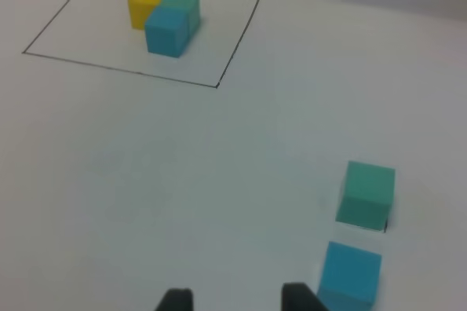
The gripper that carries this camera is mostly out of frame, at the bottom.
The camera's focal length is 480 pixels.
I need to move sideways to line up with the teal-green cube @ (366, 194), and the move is 13 cm to the right.
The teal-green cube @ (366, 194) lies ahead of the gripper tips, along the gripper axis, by 25 cm.
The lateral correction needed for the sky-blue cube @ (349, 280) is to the right.
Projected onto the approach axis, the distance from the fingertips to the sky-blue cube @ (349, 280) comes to 18 cm.
